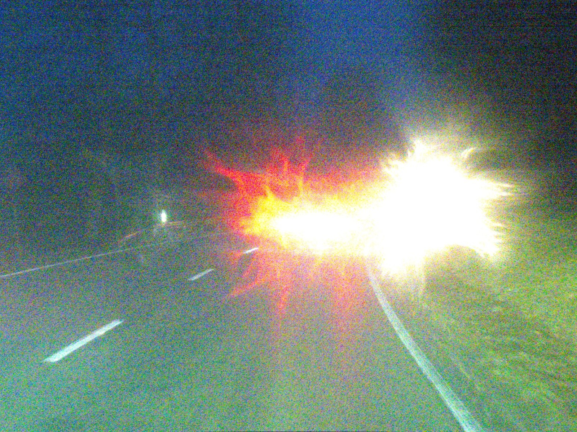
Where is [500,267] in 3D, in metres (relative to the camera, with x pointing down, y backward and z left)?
(0.83, -19.92, -3.42)

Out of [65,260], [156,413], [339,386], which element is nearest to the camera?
[156,413]

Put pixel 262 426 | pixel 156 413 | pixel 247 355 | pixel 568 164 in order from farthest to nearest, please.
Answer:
pixel 568 164 > pixel 247 355 > pixel 156 413 > pixel 262 426

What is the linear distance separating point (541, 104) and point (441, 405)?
31.9 m

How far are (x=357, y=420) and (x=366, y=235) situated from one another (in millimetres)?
19764

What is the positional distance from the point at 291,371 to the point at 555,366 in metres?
2.30

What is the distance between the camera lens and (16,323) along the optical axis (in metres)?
14.4

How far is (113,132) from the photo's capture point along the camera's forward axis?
54353 millimetres

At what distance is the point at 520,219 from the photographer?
25172mm

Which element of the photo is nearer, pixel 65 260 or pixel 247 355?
pixel 247 355

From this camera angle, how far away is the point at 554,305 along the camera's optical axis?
1434 cm

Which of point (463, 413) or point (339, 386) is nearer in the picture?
point (463, 413)

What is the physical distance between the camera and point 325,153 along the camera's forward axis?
28.2 metres

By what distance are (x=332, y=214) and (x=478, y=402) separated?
18935 millimetres

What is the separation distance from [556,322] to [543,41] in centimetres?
2056

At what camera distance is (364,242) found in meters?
28.2

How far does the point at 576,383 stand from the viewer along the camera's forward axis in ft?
30.7

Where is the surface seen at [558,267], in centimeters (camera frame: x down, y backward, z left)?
(68, -1642, -359)

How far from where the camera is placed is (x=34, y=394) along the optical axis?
30.8 feet

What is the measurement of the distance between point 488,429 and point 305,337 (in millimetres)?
5610

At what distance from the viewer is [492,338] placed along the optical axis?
1206cm

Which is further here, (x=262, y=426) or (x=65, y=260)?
(x=65, y=260)

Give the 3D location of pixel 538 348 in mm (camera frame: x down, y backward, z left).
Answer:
(1232, -11571, -2344)
